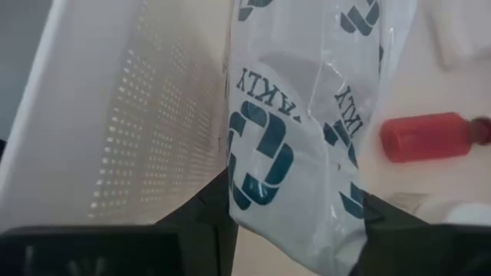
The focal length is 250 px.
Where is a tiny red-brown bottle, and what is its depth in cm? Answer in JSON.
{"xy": [433, 136], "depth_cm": 22.7}
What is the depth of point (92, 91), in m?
0.082
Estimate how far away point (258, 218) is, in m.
0.071
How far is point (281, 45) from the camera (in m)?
0.077
